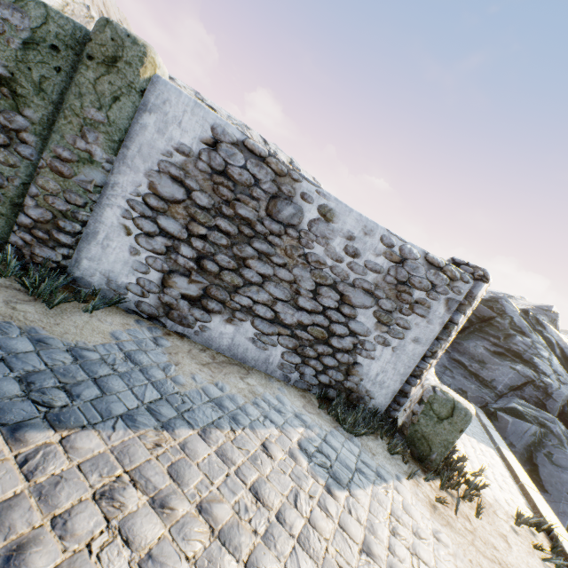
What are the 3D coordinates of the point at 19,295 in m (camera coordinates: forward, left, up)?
(3.23, 3.00, -0.14)

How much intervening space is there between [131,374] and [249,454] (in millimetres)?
1495

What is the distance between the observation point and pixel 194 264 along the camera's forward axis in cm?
410

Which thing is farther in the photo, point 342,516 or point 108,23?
point 108,23

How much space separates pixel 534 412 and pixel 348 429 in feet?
31.7

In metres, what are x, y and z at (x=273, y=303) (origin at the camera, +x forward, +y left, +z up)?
(4.37, 0.16, -0.31)

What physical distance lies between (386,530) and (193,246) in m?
4.02

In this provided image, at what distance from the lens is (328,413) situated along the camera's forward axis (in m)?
4.46

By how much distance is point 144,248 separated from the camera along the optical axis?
397 cm

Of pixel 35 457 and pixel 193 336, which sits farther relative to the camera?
pixel 193 336

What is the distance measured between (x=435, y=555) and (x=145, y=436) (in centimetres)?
321

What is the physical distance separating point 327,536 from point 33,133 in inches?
215

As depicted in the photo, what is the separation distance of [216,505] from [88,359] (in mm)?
1884

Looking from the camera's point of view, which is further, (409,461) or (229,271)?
(409,461)

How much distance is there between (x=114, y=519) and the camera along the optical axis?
1.81 meters

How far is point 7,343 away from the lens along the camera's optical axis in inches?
102

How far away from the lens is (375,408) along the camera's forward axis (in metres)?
5.00

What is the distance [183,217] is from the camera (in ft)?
12.9

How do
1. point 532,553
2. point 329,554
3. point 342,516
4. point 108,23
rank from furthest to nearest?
point 532,553
point 108,23
point 342,516
point 329,554

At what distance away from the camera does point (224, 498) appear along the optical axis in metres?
2.32

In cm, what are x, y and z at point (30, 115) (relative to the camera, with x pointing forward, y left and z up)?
(346, 308, 205)

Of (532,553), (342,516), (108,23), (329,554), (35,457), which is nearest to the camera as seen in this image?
(35,457)

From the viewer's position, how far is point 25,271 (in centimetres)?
355
